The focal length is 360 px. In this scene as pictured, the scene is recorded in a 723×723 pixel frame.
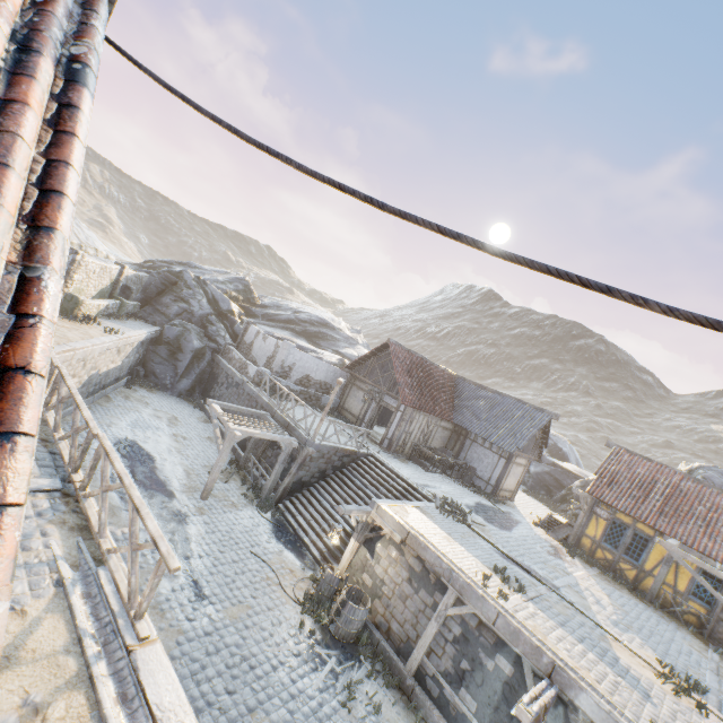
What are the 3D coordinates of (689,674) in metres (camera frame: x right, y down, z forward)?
(9.59, 9.16, 10.56)

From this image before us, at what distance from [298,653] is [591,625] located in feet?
28.3

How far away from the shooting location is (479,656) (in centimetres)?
916

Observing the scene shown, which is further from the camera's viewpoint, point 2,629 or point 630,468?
point 630,468

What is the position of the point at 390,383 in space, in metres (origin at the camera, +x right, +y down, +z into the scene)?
(1.73, 1.33, 21.75)

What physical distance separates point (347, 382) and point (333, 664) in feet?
54.5

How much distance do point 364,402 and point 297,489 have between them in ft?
21.0

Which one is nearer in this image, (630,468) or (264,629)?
(264,629)

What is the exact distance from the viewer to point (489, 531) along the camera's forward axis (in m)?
15.1

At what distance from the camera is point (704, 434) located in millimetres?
78312

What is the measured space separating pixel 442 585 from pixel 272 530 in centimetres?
694

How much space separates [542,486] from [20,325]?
35.2 meters

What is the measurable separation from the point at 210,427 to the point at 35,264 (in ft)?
72.1

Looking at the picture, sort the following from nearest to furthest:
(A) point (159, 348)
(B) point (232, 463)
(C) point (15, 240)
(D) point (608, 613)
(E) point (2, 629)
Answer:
1. (E) point (2, 629)
2. (C) point (15, 240)
3. (D) point (608, 613)
4. (B) point (232, 463)
5. (A) point (159, 348)

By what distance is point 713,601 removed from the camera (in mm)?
14484

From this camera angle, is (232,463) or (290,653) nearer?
(290,653)

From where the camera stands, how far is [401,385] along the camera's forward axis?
67.3ft

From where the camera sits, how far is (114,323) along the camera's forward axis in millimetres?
21078

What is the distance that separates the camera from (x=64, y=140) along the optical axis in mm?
1750

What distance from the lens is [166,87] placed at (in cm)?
209

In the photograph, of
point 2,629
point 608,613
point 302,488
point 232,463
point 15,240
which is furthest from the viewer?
point 232,463

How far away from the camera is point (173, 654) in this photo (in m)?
7.97

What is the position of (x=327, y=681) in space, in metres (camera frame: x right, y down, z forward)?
(-0.86, 7.96, 8.98)
